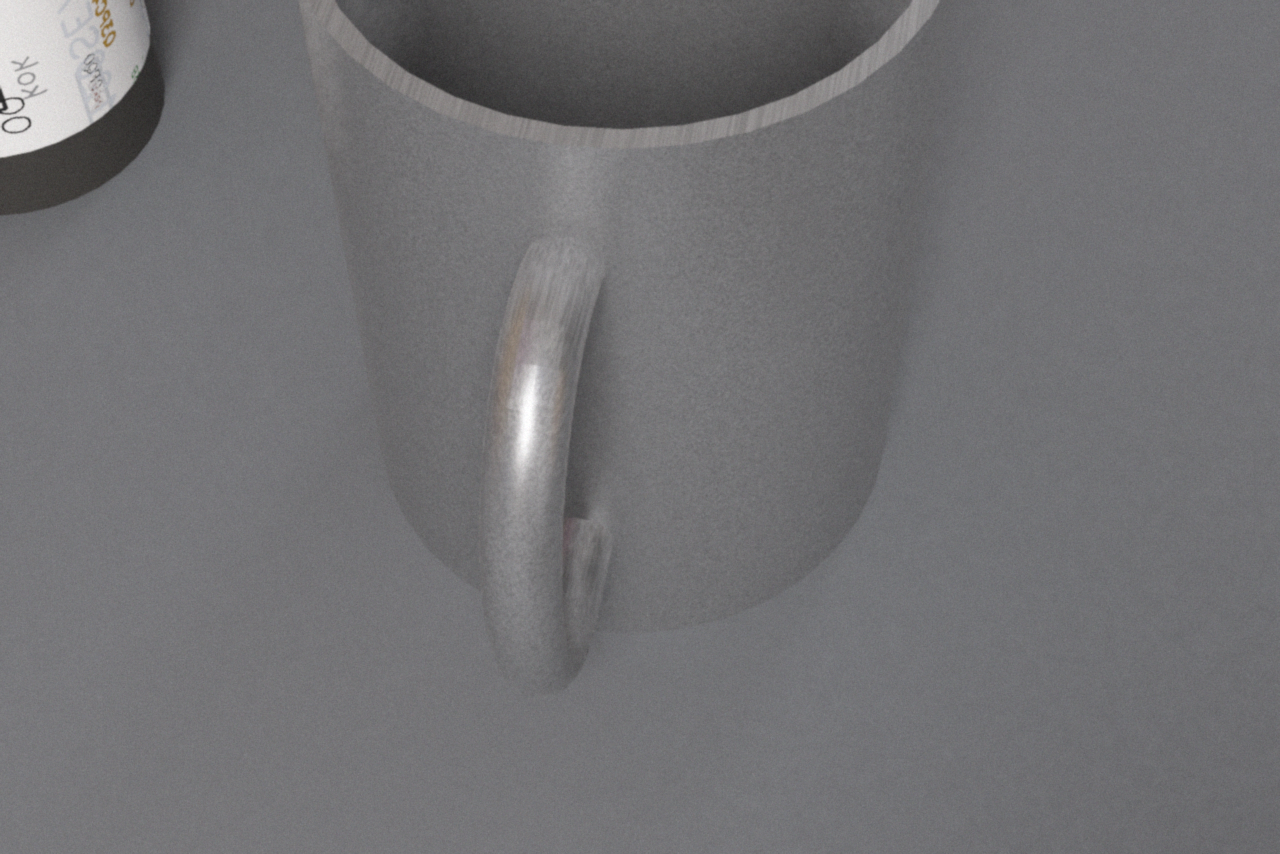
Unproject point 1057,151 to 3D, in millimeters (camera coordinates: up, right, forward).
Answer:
(50, 76, 389)

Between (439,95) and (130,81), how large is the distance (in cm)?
15.0

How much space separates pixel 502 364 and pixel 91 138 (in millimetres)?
160

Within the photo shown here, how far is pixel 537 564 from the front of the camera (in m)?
0.252

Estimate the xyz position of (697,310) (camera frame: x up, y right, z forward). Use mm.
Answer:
(15, 7, 267)

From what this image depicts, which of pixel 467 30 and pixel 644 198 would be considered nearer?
pixel 644 198

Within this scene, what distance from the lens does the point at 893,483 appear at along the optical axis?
1.140 ft

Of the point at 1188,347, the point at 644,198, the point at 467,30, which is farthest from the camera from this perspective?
the point at 1188,347

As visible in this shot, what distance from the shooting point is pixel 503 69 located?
337 mm

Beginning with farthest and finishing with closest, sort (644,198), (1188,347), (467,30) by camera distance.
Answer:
(1188,347) > (467,30) > (644,198)

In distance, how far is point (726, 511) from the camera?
307mm

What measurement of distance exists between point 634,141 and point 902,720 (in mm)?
119

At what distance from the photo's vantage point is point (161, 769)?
12.55 inches

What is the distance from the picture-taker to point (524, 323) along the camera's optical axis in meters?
0.245

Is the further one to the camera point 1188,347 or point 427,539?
point 1188,347

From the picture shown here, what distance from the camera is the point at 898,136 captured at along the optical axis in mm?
265

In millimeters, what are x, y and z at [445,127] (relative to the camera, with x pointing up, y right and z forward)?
(35, -22, 246)

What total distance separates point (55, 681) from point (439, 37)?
115mm

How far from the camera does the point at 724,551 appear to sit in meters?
0.316

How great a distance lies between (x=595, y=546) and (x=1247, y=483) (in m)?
0.114

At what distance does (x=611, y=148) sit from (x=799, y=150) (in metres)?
0.023

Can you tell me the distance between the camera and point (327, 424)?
0.355m

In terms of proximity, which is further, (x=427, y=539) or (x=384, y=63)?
(x=427, y=539)
